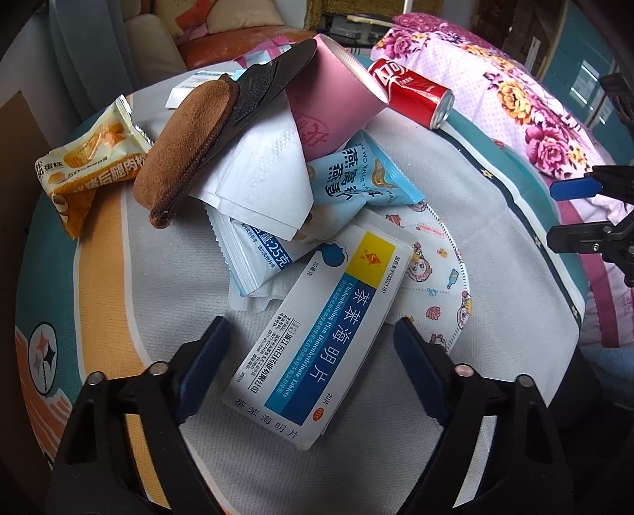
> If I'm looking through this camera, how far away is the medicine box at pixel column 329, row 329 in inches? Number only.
4
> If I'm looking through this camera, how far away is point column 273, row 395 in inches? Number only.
4
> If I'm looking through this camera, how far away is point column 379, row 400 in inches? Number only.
4
